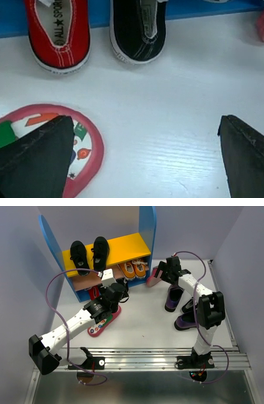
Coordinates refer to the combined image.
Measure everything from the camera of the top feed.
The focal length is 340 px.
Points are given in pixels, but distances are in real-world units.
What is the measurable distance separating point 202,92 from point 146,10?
130mm

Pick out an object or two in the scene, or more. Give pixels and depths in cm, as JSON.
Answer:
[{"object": "black shoe", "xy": [140, 10], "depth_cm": 35.6}]

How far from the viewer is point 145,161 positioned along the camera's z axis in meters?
0.39

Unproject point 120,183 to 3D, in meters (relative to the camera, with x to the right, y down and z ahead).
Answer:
(-0.012, 0.093, 0.383)

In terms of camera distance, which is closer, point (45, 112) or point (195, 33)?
point (45, 112)

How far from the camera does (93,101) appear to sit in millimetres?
400

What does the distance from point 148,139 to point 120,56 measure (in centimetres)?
10.2

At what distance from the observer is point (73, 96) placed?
1.305 ft

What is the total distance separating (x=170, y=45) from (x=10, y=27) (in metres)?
0.19

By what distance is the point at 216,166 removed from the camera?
15.91 inches

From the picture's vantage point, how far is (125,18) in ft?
1.22

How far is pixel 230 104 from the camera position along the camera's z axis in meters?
0.43

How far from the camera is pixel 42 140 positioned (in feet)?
0.38

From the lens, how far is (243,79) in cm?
43.9

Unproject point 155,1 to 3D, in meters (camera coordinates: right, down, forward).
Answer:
(0.026, -0.105, 0.359)

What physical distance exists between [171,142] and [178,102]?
51mm

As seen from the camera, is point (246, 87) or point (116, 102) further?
point (246, 87)
